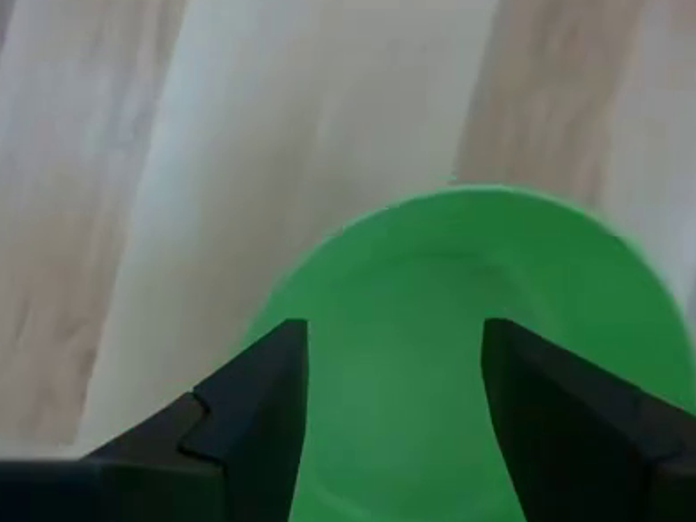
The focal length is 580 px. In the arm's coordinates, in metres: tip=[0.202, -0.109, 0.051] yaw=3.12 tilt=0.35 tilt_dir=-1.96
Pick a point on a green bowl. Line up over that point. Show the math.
Green bowl: at (478, 253)
Going straight down, the gripper lands at: (355, 308)
Error right in the image ≈ 0.036 m
Error up in the image ≈ 0.017 m
Image right, in the arm's axes = (cos(yaw), sin(yaw)) = (cos(3.12), sin(3.12)) = (-1.000, 0.022)
Image up, in the arm's axes = (-sin(yaw), cos(yaw)) = (-0.022, -1.000)
Move = error right × image right + error up × image up = 0.036 × (-1.000, 0.022) + 0.017 × (-0.022, -1.000) = (-0.036, -0.016) m
Target = tip + move = (0.202, -0.109) + (-0.036, -0.016) = (0.166, -0.125) m
Distance to move = √((-0.036)² + (-0.016)²) = 0.039 m
Lined up to begin with (within 0.02 m)? 0.039 ≥ 0.02, so no
